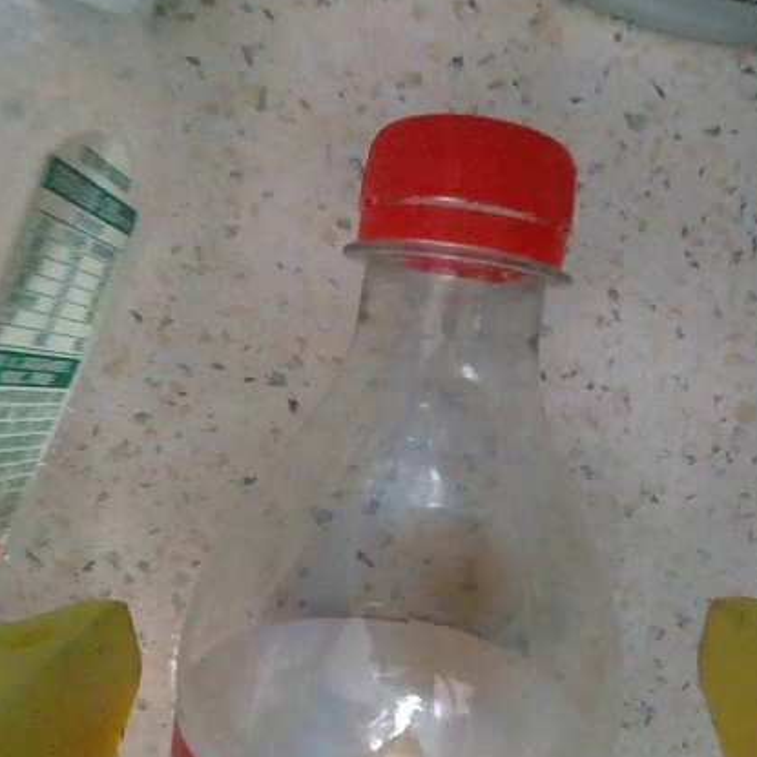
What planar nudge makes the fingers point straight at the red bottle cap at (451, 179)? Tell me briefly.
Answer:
I'd say 4 millimeters to the right and 53 millimeters up.
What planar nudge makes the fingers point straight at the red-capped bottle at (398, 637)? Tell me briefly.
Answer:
I'd say 3 millimeters to the left and 2 millimeters down.
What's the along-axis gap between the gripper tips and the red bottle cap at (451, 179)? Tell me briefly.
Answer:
29 millimeters forward.
